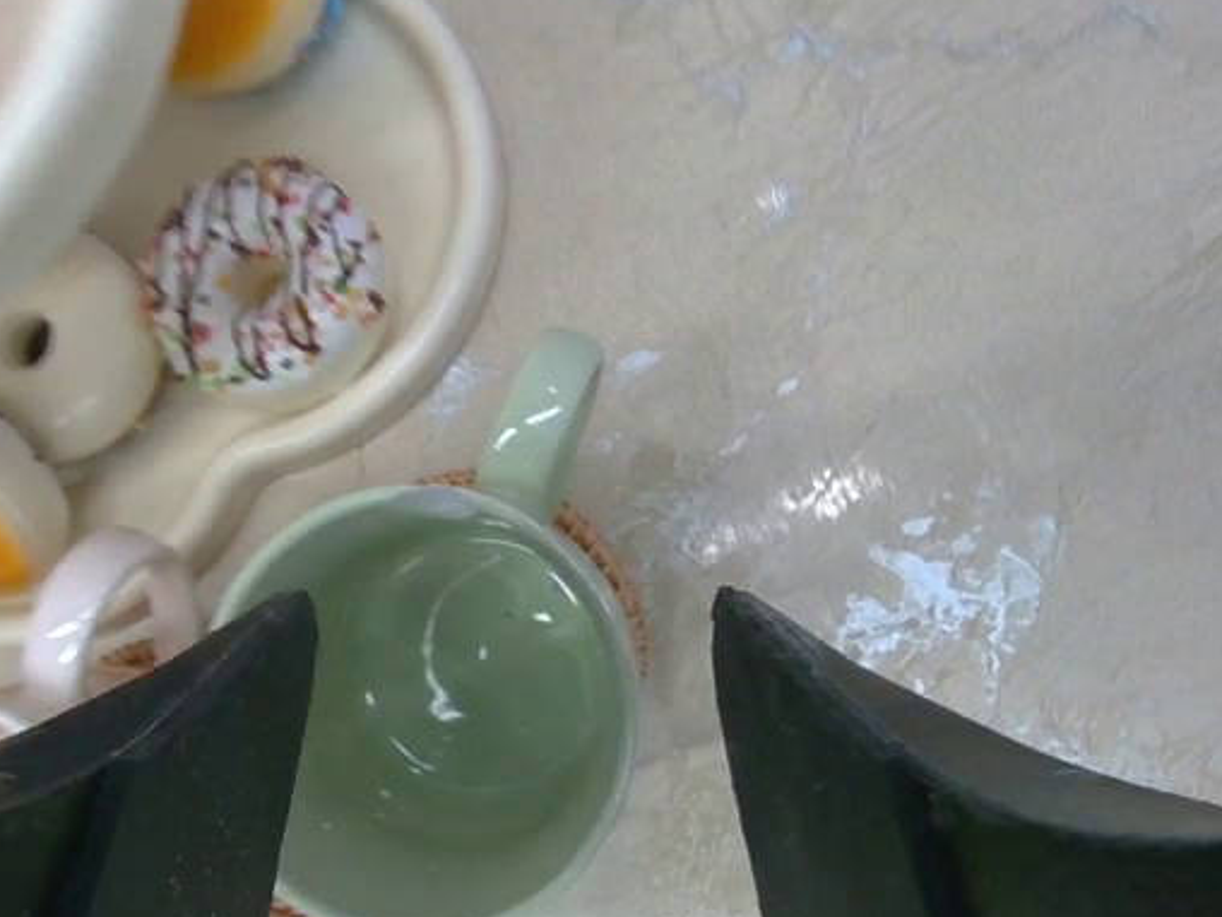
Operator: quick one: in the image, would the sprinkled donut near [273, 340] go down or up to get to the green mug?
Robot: down
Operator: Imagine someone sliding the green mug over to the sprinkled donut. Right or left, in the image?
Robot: left
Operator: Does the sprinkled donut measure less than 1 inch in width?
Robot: no
